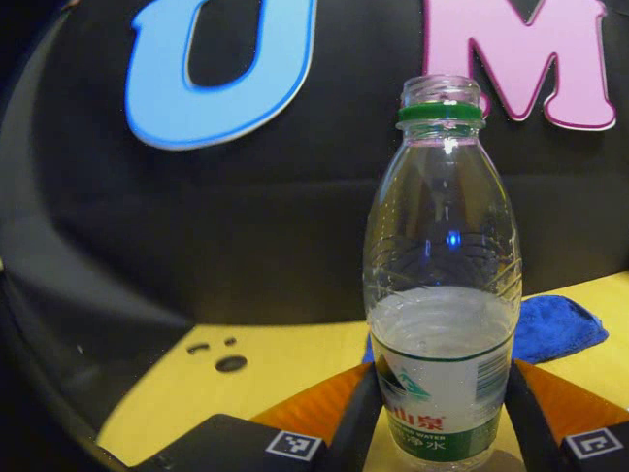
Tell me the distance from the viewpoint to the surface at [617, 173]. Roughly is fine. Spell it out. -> thirteen inches
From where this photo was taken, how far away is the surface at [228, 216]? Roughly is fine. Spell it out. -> seventeen inches
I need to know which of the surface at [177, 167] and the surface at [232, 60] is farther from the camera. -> the surface at [177, 167]
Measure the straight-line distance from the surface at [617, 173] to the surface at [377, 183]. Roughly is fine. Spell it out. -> sixteen inches
